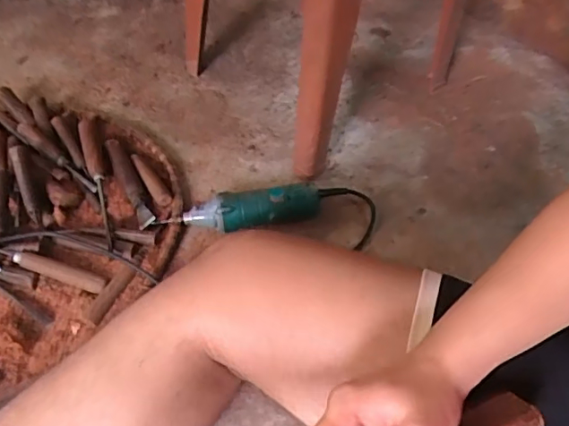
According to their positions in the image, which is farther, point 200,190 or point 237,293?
point 200,190

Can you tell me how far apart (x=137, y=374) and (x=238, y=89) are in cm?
54.9

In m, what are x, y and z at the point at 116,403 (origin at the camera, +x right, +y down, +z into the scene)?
(-0.141, 0.160, 0.443)

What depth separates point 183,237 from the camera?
70.2cm

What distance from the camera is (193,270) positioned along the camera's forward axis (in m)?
0.493

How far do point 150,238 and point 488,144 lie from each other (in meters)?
0.559

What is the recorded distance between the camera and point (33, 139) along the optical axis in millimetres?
724

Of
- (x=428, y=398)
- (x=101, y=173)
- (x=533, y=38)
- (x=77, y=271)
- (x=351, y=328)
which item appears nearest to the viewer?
(x=428, y=398)

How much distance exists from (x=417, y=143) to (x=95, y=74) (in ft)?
1.741

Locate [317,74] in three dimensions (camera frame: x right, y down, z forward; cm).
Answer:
(4.4, -18.3, 68.8)

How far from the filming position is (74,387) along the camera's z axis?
1.465 feet

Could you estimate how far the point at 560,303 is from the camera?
1.215ft

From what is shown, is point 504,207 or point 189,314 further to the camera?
point 504,207

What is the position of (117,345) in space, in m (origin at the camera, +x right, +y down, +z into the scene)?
(-0.146, 0.116, 0.463)

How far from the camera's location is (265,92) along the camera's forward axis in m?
0.881

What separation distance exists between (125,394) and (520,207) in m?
0.598

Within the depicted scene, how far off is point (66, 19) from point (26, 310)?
1.742 feet

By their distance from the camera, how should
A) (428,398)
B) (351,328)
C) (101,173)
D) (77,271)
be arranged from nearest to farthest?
(428,398) < (351,328) < (77,271) < (101,173)

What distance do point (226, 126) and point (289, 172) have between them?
0.451ft

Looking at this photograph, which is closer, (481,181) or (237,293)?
(237,293)

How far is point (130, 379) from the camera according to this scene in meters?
0.450

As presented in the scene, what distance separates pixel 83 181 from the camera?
720 millimetres

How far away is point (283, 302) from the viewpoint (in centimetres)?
45.6
